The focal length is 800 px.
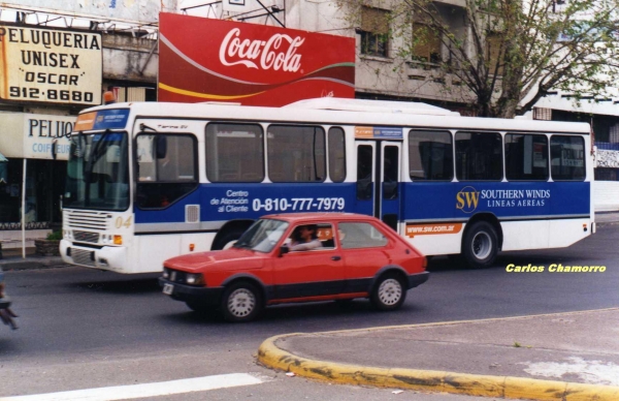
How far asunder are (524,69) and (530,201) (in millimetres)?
9972

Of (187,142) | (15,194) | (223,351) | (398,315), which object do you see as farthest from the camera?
(15,194)

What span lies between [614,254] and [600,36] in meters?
6.31

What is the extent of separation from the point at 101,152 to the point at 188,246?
2.17m

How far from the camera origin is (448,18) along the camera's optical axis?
29.1 m

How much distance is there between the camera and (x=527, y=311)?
11.9m

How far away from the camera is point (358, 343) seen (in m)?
8.60

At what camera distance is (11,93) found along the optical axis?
1947 cm

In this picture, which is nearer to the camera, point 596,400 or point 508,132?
point 596,400

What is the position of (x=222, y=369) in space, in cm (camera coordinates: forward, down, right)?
(810, 170, -88)

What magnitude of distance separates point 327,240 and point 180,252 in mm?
3345

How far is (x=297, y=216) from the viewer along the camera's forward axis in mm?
11234

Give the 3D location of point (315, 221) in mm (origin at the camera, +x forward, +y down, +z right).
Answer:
(11109, 292, 78)

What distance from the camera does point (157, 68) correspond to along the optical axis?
21844mm

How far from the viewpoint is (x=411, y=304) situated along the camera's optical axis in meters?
12.5

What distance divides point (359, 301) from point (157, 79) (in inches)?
437

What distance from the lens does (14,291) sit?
44.5ft

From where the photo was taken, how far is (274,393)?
23.4ft

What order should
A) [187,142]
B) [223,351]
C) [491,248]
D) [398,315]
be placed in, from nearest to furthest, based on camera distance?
[223,351]
[398,315]
[187,142]
[491,248]

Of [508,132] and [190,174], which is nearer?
[190,174]

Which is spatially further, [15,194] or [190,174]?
[15,194]

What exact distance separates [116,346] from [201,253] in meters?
2.27

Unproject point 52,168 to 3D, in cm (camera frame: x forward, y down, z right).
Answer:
(2153, -84, -689)
